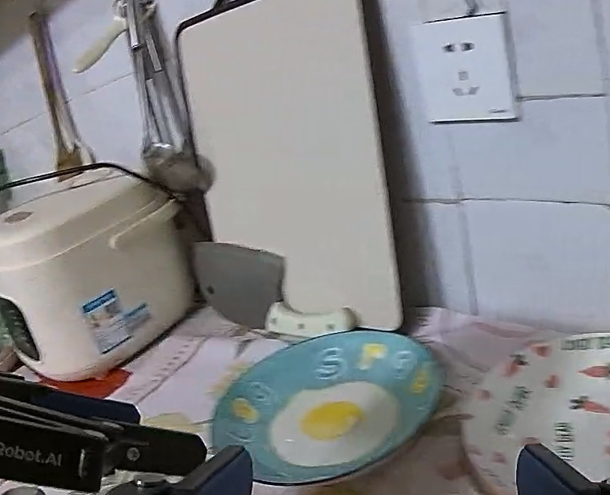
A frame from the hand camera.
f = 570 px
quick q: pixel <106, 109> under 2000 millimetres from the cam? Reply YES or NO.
YES
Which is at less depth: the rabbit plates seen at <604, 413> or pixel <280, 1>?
The rabbit plates seen at <604, 413> is nearer.
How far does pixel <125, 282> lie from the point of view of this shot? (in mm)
The camera is 669 millimetres from pixel <125, 282>.
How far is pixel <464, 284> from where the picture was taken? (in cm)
Maybe 56.9 centimetres.
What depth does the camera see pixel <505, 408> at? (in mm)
I'd say 395 millimetres.
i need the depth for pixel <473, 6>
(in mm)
It's 441 millimetres away.
